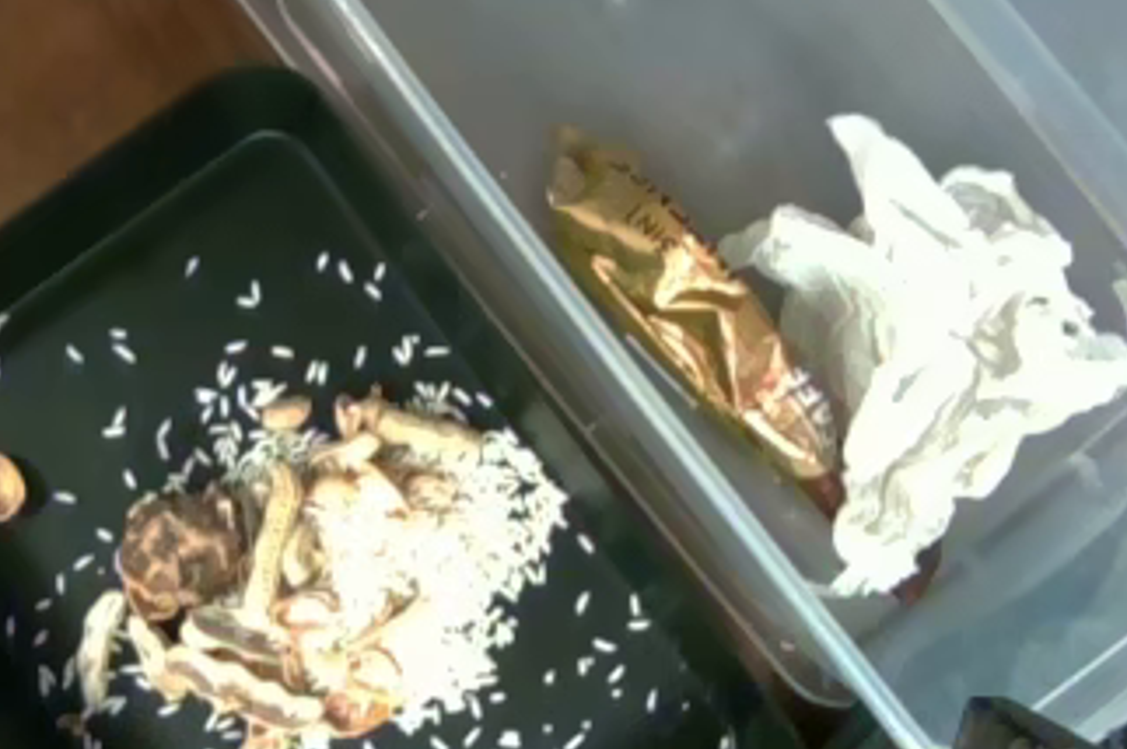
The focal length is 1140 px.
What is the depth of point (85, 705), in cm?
35.0
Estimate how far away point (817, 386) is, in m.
0.33
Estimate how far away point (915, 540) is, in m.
0.30
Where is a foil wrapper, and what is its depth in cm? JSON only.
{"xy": [638, 257], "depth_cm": 33.4}
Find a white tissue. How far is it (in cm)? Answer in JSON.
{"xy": [936, 327], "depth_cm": 31.3}
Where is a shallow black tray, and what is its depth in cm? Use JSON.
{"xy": [236, 197], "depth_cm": 36.2}
